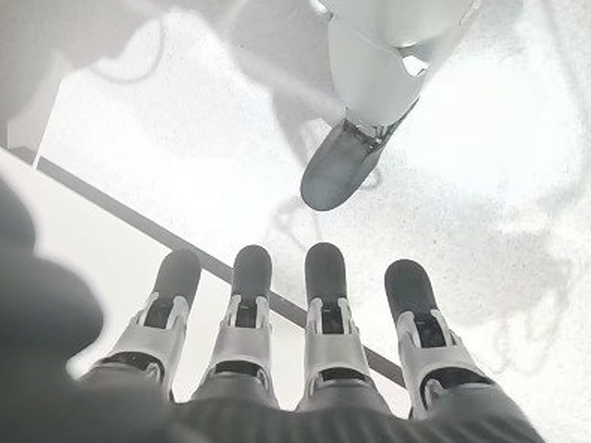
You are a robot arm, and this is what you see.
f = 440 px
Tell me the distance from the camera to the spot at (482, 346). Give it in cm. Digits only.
54
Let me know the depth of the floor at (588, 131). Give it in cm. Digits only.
50
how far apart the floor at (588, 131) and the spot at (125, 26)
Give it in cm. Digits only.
52
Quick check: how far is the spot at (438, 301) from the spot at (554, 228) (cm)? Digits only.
14
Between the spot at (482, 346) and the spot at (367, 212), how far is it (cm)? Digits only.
21
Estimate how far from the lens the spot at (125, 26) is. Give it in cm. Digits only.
55
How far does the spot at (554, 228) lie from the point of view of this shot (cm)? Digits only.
51
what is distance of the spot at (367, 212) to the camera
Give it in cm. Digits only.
54
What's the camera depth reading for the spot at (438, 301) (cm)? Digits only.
54
